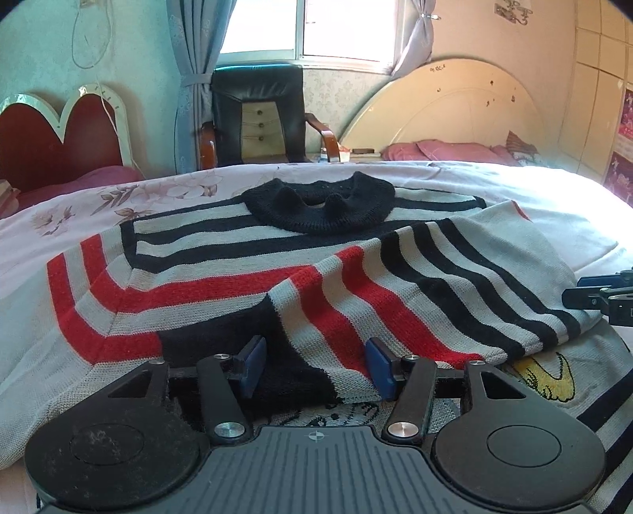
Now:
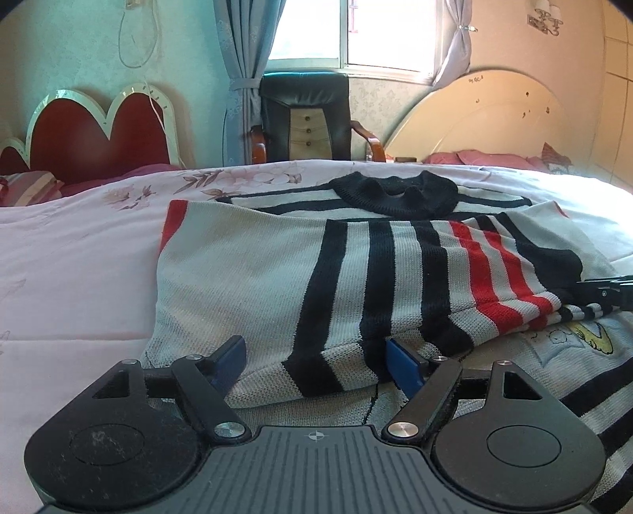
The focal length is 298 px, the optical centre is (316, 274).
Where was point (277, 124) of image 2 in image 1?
[228, 119]
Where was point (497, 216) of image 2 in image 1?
[439, 223]
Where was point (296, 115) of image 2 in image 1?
[248, 110]
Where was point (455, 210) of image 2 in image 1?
[388, 218]
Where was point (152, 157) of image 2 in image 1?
[104, 159]
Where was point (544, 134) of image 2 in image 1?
[509, 122]
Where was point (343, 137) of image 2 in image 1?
[297, 130]
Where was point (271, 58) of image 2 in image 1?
[223, 52]
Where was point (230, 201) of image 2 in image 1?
[133, 225]
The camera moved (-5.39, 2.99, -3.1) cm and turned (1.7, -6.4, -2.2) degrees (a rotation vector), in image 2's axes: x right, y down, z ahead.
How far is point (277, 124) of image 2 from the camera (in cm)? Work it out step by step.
Same point in image 1: (228, 119)
Lens distortion: too large to triangulate
Depth by eye ~ 130.6 cm
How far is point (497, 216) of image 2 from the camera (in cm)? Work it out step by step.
Same point in image 1: (439, 223)
Lens distortion: too large to triangulate
Depth by eye ~ 27.5 cm
